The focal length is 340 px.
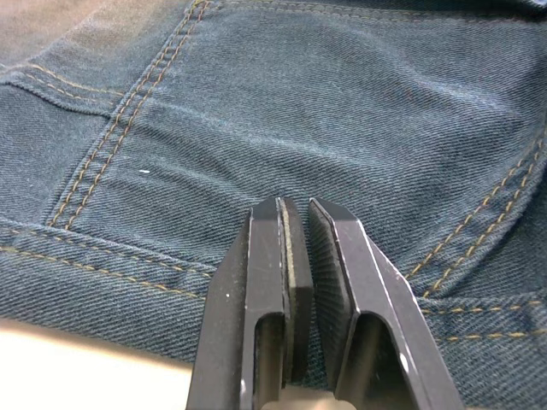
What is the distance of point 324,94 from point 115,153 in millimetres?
78

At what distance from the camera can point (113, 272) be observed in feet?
0.29

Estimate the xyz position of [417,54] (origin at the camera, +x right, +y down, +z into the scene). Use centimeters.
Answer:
(5.7, -5.9, 13.1)

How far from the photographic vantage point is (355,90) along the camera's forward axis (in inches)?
4.97

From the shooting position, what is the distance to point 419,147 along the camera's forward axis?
0.10 meters

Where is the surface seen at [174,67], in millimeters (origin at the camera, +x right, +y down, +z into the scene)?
(-40, -57, 140)

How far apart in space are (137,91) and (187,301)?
0.294 feet

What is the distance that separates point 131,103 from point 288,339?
0.11 meters

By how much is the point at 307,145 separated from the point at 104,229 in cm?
6.8

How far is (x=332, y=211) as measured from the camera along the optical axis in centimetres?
8.1

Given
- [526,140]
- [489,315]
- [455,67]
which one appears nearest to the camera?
[489,315]

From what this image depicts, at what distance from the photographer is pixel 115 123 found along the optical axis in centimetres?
12.3

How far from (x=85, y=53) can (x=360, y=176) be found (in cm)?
13.4

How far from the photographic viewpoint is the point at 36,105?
130 millimetres

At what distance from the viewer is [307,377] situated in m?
0.08

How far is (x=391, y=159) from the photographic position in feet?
0.34

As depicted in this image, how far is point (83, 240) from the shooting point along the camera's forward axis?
9.5 centimetres

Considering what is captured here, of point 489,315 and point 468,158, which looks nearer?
point 489,315

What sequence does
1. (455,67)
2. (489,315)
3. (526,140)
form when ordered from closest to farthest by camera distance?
(489,315) < (526,140) < (455,67)

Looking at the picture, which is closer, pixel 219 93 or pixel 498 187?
pixel 498 187

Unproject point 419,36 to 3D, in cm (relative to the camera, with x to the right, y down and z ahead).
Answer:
(6.0, -6.9, 13.6)

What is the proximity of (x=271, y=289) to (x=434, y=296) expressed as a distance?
0.04m

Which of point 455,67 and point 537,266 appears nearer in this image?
point 537,266
